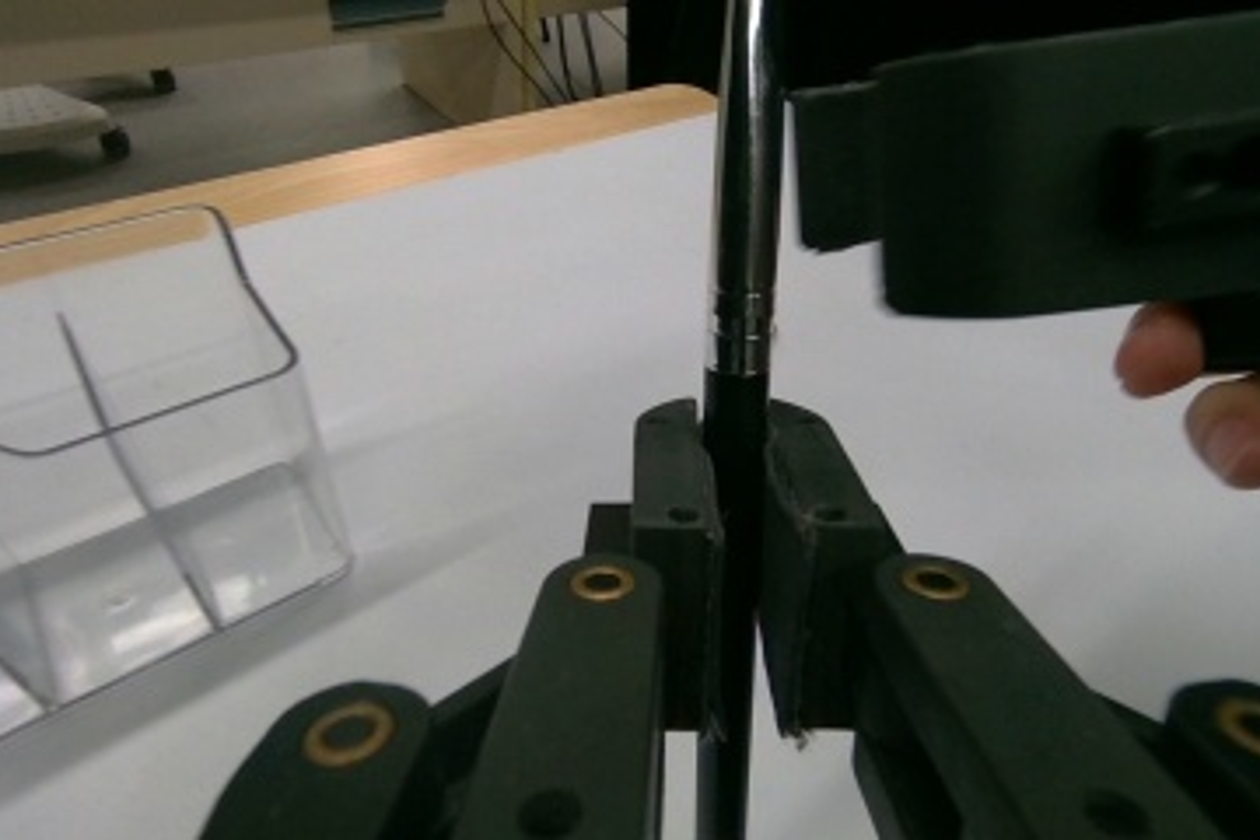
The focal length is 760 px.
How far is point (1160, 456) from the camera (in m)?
0.319
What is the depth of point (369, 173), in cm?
46.7
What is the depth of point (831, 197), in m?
0.118
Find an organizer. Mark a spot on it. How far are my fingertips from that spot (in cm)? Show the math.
Where the fingertips would meet: at (713, 470), depth ≈ 11.4 cm
Organizer: at (124, 505), depth ≈ 17.6 cm
Forward = object depth - fingertip depth = 17.6 - 11.4 = 6.2 cm
Right of the fingertips ≈ -13.2 cm
Down from the fingertips ≈ 1.3 cm
Straight-line distance = √(forward² + right² + down²) = √(6.2² + (-13.2)² + 1.3²) = 14.6 cm
